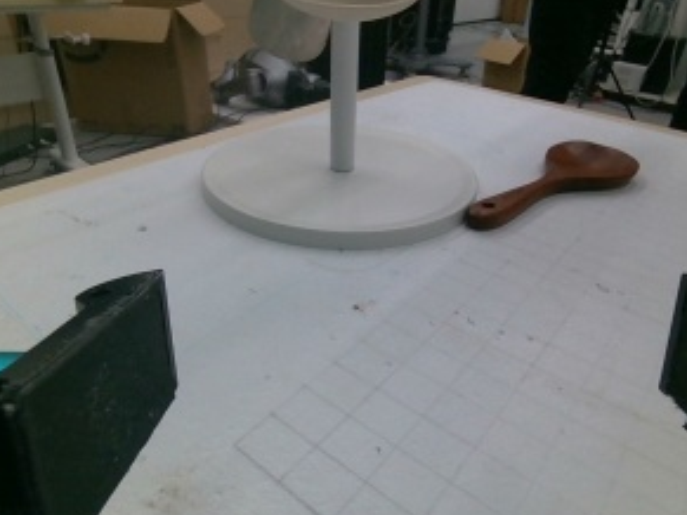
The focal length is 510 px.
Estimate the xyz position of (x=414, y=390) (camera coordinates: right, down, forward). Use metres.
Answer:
(0.031, 0.058, 0.221)

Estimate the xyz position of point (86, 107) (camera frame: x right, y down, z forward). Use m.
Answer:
(-1.097, -0.640, 2.237)

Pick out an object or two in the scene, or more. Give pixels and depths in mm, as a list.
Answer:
- dark brown wooden spoon (560, 180): 395 mm

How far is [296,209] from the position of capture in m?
0.338

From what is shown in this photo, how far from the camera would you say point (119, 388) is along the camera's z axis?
72 mm

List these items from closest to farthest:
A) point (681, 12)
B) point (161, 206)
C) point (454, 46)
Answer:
1. point (161, 206)
2. point (681, 12)
3. point (454, 46)

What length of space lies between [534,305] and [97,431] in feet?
0.816

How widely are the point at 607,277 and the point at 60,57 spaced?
2.374 metres

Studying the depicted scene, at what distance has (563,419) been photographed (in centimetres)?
20.9

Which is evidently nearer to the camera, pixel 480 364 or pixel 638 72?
pixel 480 364

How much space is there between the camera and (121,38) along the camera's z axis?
197.4 centimetres

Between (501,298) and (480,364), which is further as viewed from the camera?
(501,298)

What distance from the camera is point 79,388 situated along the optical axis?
0.064m

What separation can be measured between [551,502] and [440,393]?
0.060m

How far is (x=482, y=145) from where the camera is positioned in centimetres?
49.8

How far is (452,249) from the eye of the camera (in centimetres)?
32.4

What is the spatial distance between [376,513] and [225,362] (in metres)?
0.097

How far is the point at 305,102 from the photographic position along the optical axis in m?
2.448
